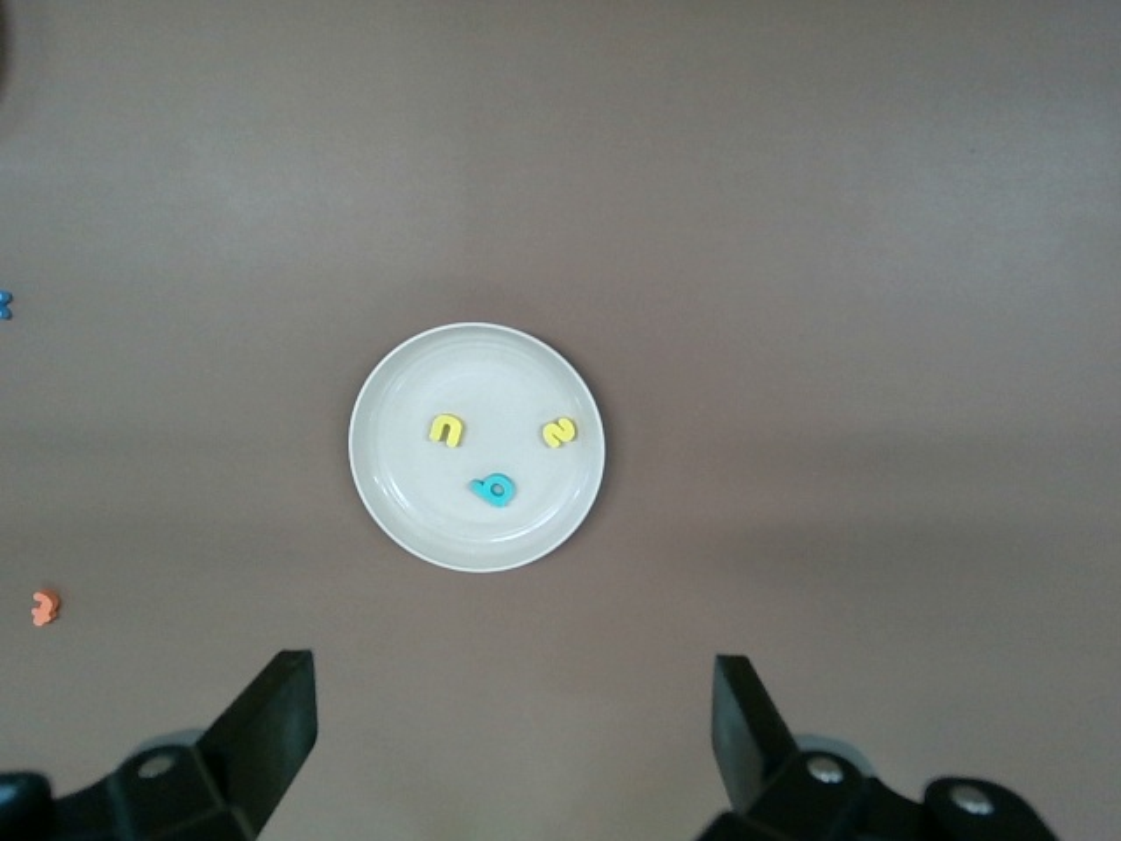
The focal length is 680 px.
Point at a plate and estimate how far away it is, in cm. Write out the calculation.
Location: (477, 428)
Edges: (386, 356), (567, 537)
Size in pixels = √((567 - 386)² + (537 - 356)²) = 256 px
Real size ≈ 20.0 cm
Distance = focal length · real size / size in pixels = 680 · 20.0 / 256 = 53.1 cm
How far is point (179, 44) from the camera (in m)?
0.501
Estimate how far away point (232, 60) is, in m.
0.502
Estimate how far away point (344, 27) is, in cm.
49.5
